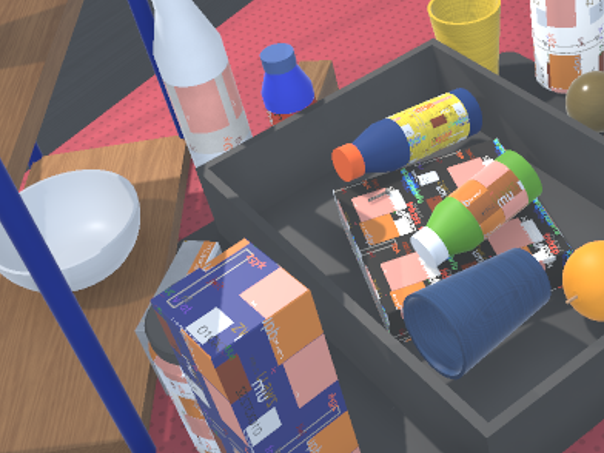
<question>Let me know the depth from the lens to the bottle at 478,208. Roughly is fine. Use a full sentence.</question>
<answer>The camera is separated from the bottle at 478,208 by 0.76 m.</answer>
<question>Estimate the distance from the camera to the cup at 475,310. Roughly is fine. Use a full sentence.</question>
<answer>The cup at 475,310 has a depth from the camera of 0.69 m.</answer>
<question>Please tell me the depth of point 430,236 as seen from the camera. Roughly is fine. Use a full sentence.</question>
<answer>Point 430,236 sits 0.76 m from the camera.</answer>
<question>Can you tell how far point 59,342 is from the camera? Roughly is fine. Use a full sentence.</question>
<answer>From the lens, point 59,342 is about 0.85 m away.</answer>
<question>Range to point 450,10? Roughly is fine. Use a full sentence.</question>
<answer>The camera's distance to point 450,10 comes out to 1.00 m.</answer>
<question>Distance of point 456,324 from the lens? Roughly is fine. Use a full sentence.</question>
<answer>Along the camera's viewing axis, point 456,324 is 0.68 m out.</answer>
